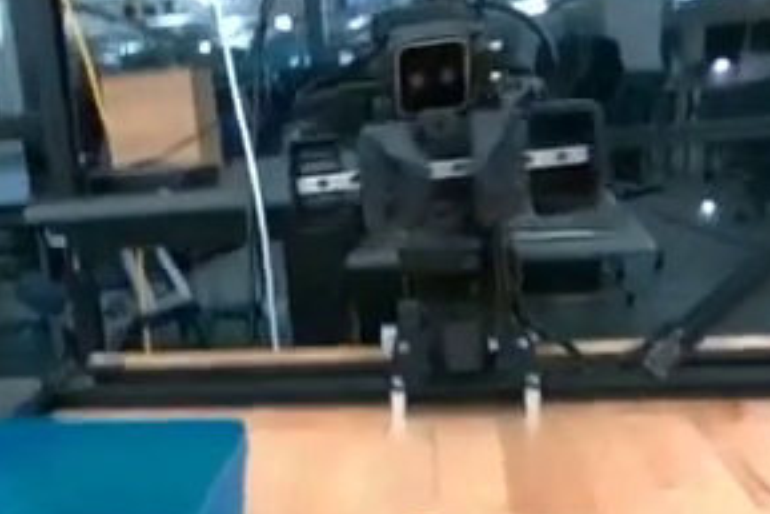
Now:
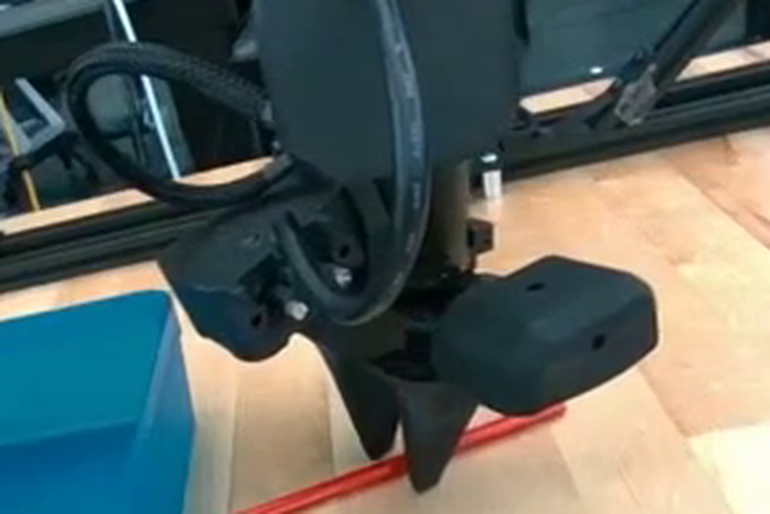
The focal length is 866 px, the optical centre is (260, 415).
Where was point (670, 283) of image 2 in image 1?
[654, 500]
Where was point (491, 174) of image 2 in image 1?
[532, 392]
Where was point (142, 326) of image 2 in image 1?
[217, 447]
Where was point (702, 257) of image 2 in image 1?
[687, 486]
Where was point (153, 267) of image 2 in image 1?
[235, 410]
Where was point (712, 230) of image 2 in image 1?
[702, 468]
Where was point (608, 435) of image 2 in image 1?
out of view
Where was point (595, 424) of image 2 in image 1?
out of view
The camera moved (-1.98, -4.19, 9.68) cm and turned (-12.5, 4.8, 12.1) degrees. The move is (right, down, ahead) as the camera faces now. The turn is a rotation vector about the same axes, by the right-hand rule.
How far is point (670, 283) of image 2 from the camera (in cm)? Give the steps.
Match in image 1: (654, 500)
Lens distortion: small
Corrected for the turn = (654, 500) rotated by (12.5, -4.8, -12.1) degrees = (563, 236)
Disparity in x = 563 - 670 = -107 px
Pixels from centre = 563 - 260 = 303 px
Depth = (focal length * move right - pixels from centre * move ahead) / disparity = (866 * (-1.98) - 303 * 9.68) / (-107) = (-1714.68 - 2933.04) / (-107) = -4647.72 / (-107) = 43.4 cm
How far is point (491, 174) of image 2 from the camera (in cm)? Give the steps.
Match in image 1: (532, 392)
Lens distortion: small
Corrected for the turn = (532, 392) rotated by (12.5, -4.8, -12.1) degrees = (432, 152)
Disparity in x = 432 - 491 = -59 px
Pixels from centre = 432 - 260 = 172 px
Depth = (focal length * move right - pixels from centre * move ahead) / disparity = (866 * (-1.98) - 172 * 9.68) / (-59) = (-1714.68 - 1664.96) / (-59) = -3379.64 / (-59) = 57.3 cm
